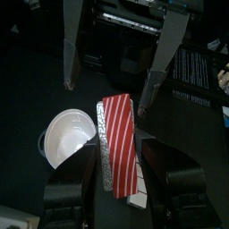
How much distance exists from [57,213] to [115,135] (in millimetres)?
69

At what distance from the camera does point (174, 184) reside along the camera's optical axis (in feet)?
0.235

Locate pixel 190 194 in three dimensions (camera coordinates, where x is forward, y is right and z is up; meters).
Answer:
(0.072, 0.040, -0.031)

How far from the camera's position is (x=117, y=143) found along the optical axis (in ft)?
0.417

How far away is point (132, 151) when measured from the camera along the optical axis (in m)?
0.127

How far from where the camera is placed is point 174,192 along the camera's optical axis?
2.83 inches

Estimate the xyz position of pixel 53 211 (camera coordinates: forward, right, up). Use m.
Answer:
(0.069, -0.031, -0.036)

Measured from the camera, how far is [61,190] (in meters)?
0.070

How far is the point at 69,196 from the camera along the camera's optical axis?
0.069 meters

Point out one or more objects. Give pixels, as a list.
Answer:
- salmon sushi [119,143]

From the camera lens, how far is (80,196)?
0.228 feet

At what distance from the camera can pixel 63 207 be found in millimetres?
69
